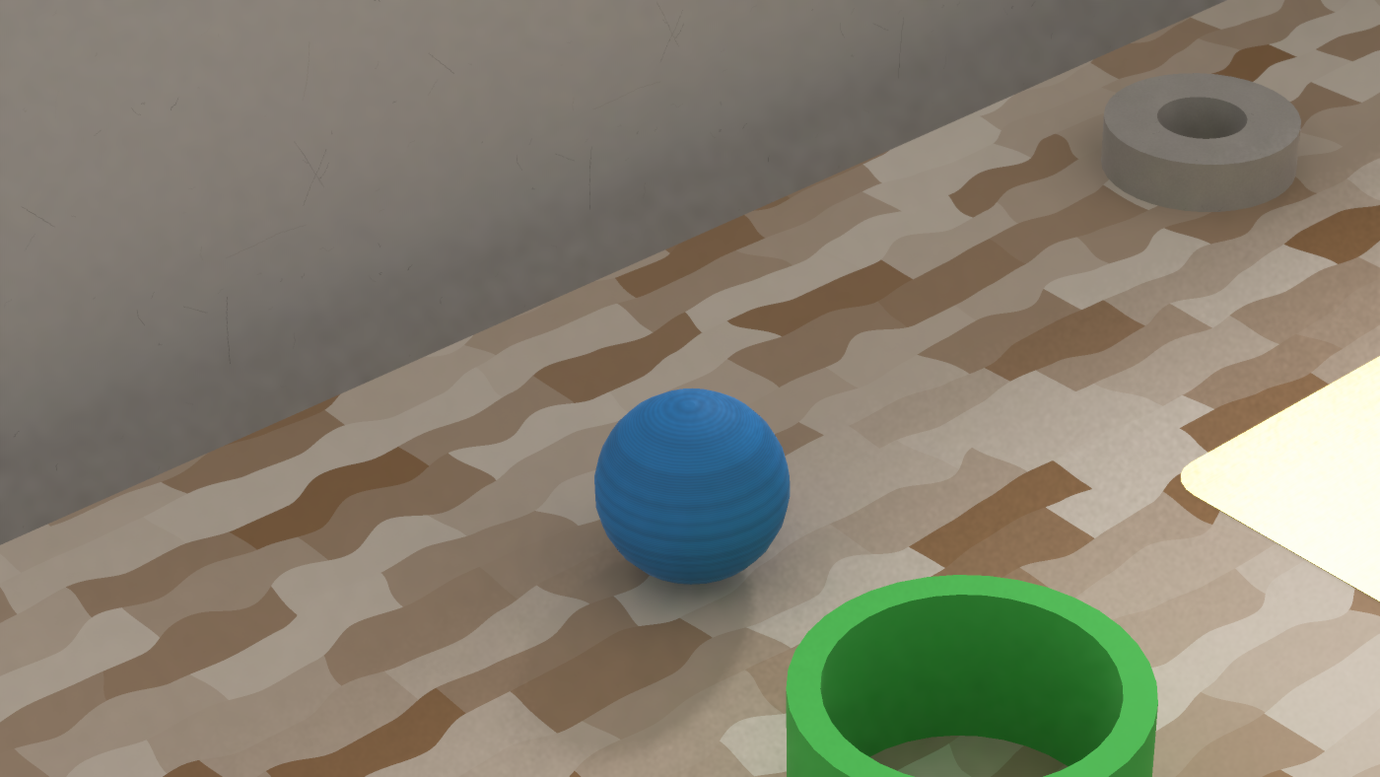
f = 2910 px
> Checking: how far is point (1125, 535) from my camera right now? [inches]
About 34.1 inches.
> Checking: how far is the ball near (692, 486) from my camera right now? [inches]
About 32.1 inches.
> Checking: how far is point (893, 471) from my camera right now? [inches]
About 35.3 inches.
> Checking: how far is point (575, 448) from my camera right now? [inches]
About 35.9 inches.
